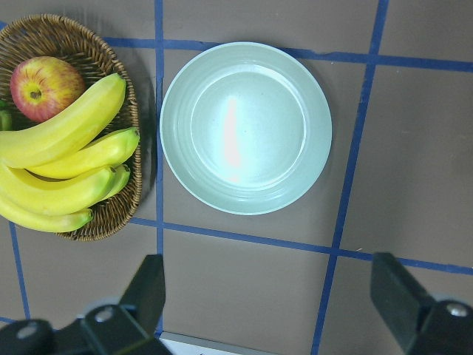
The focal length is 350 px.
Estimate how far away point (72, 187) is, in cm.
38.8
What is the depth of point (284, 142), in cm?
40.2
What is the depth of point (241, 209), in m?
0.422
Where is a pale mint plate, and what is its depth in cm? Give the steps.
Pixel: (245, 123)
Opposite edges: (245, 42), (245, 214)
Apparent size = 214 − 42 = 172 px
Physical size ≈ 19.5 cm
Distance = focal length × physical size ÷ apparent size = 350 × 19.5 ÷ 172 = 39.7 cm
